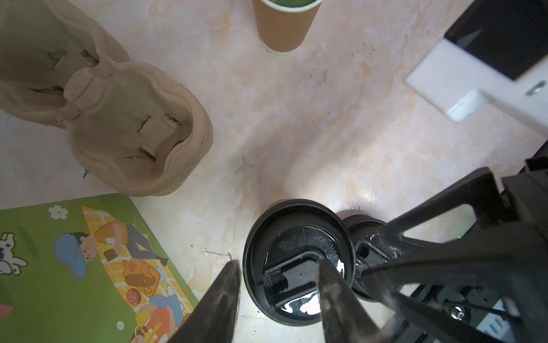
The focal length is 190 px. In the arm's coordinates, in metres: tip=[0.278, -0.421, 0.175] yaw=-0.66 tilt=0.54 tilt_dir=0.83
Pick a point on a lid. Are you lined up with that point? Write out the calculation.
Lid: pixel (297, 235)
Going straight down, the gripper lands at: (272, 244)
Offset right in the image ≈ 0.019 m
Offset up in the image ≈ 0.006 m
Image right, in the arm's axes = (cos(yaw), sin(yaw)) = (cos(-0.66), sin(-0.66)) = (0.790, -0.613)
Image up, in the arm's axes = (-sin(yaw), cos(yaw)) = (0.613, 0.790)
Move = offset right × image right + offset up × image up = 0.019 × (0.790, -0.613) + 0.006 × (0.613, 0.790) = (0.019, -0.007) m
Goal = tip + move = (0.278, -0.421) + (0.019, -0.007) = (0.297, -0.428) m
Distance to move = √(0.019² + (-0.007)²) = 0.02025 m
Lined up (within 0.02 m)? 0.02025 ≥ 0.02, so no
